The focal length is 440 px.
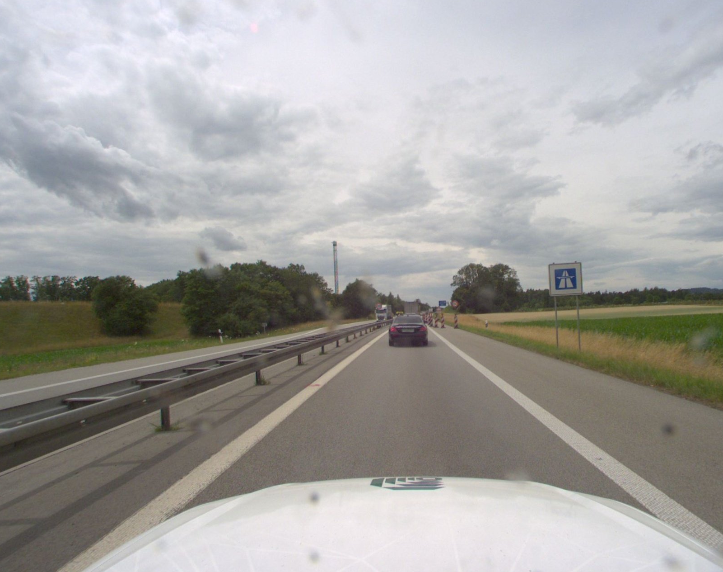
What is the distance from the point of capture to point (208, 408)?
7.66 meters

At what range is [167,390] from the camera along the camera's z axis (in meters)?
5.82

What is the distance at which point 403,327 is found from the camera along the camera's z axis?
18.7 m

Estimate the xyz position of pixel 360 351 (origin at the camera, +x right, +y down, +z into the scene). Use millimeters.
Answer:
(38, 2613, 17654)

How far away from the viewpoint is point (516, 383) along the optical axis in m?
8.62

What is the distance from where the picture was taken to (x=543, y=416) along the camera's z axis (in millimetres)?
5860

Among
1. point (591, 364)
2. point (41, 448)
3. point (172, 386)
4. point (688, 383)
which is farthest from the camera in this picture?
point (591, 364)

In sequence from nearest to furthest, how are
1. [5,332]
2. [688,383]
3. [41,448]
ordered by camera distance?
[41,448], [688,383], [5,332]

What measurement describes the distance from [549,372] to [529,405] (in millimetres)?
4078

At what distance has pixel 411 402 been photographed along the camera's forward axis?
23.5 ft

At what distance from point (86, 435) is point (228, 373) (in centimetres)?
344

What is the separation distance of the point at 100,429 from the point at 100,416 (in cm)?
20

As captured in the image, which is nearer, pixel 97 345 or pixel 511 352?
pixel 511 352

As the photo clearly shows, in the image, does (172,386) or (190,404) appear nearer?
(172,386)

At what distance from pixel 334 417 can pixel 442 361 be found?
7282mm

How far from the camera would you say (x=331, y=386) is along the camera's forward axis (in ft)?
30.0

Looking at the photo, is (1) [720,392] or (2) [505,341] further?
(2) [505,341]

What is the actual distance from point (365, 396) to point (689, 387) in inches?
227

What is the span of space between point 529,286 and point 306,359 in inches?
358

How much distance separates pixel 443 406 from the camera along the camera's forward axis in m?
6.74

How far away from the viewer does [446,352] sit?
52.6 ft

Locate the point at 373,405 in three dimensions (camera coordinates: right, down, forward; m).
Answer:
(0.22, 1.93, 7.09)

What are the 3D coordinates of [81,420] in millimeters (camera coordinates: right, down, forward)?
(-2631, 1269, 4357)
